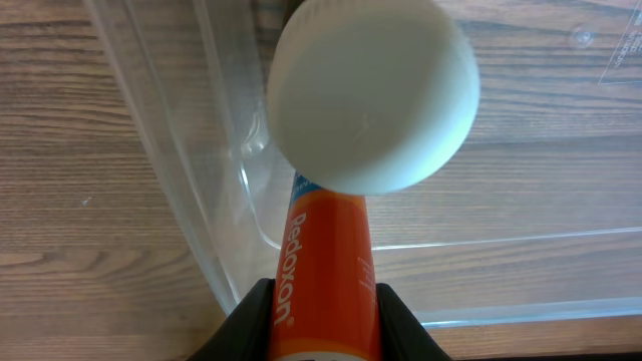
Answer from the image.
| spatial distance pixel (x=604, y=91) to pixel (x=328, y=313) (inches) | 7.4 |
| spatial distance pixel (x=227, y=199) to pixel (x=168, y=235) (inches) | 2.2 |
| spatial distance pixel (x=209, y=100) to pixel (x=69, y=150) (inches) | 3.4 |
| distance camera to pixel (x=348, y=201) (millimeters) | 107 |
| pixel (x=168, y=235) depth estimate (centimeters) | 22.0 |
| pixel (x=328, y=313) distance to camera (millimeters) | 75 |
